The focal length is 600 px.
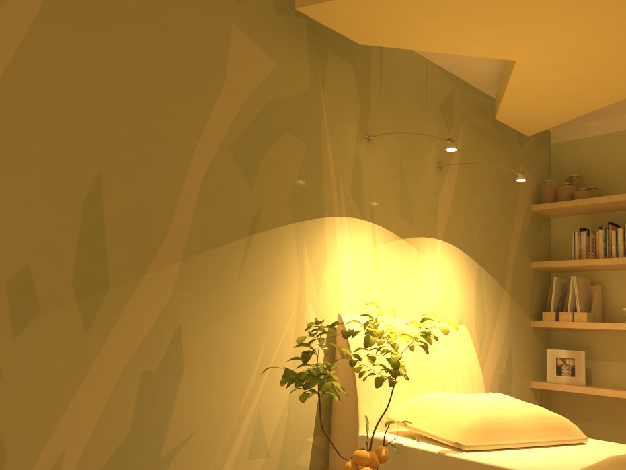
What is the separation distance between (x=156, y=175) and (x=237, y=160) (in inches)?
15.0

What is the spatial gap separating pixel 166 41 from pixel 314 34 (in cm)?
81

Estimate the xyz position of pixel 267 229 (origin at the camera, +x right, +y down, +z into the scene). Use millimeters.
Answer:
(-193, -24, 2554)

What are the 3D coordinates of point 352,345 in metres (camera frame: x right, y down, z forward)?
(0.18, 0.49, 2.67)

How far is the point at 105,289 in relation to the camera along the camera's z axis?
2.05m

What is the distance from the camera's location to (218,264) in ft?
7.78

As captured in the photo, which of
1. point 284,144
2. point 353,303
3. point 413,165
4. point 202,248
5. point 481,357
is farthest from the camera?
point 481,357

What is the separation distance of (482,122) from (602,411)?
2040 millimetres

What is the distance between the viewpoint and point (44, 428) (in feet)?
6.18

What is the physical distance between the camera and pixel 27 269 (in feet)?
6.19

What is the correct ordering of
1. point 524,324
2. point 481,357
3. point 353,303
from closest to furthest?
point 353,303, point 481,357, point 524,324

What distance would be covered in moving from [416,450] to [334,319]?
0.72m

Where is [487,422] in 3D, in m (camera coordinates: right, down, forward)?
(0.70, 0.75, 2.37)

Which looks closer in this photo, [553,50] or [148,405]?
[148,405]

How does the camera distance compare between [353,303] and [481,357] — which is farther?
[481,357]

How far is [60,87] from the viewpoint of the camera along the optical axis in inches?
78.9

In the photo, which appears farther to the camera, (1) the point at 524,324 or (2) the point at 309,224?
(1) the point at 524,324

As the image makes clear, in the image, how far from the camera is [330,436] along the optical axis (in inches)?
106

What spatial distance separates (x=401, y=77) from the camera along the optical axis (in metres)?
3.27

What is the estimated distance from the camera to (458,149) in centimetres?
359

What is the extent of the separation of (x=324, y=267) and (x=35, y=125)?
1351mm

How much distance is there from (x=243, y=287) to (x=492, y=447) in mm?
1162

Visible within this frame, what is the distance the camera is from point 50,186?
1.96 metres
